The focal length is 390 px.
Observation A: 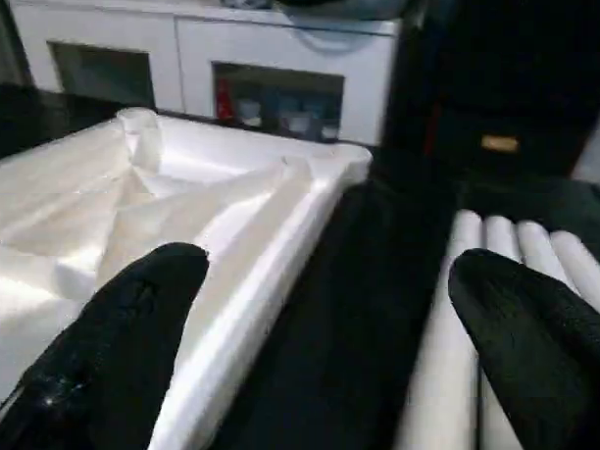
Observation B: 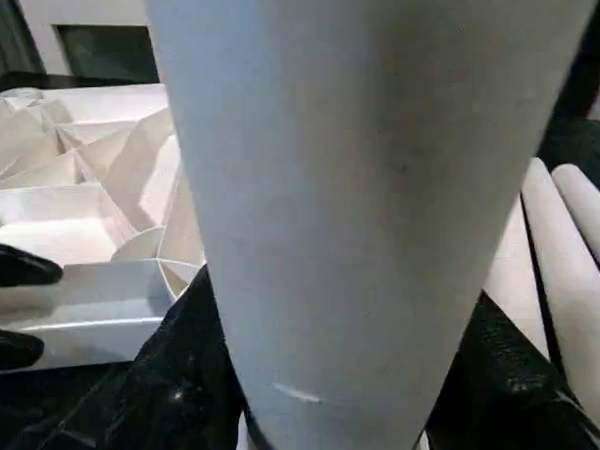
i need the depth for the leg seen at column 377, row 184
4.2 centimeters

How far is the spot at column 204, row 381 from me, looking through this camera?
6.6 centimeters

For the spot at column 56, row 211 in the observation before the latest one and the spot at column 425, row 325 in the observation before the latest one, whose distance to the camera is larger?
The spot at column 56, row 211 in the observation before the latest one

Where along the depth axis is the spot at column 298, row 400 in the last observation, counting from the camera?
6.5 centimeters

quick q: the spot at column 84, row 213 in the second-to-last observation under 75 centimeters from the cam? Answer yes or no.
Yes

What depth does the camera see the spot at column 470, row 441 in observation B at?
6.9 centimeters

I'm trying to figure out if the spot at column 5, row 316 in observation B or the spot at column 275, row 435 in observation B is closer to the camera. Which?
The spot at column 275, row 435 in observation B

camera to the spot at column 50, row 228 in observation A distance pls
34.2 centimeters

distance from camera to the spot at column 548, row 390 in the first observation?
6.6 centimeters

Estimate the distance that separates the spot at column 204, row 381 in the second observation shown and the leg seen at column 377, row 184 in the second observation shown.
4.7 centimeters

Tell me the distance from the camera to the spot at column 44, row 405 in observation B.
18.9 centimeters

